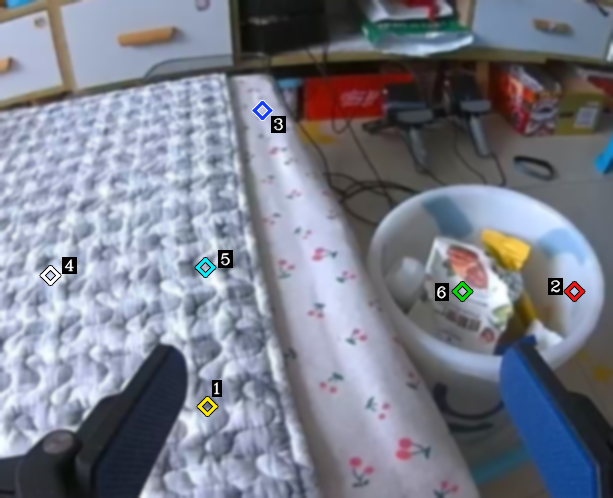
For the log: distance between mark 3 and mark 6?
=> The actual distance between mark 3 and mark 6 is close to 11.6 in.
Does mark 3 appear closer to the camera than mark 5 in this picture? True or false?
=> false
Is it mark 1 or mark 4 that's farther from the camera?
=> Between mark 1 and mark 4, the one lying at greater depth is mark 4.
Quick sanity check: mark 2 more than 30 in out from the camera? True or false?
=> false
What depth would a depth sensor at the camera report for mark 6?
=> The distance from the camera to mark 6 is 13.0 in.
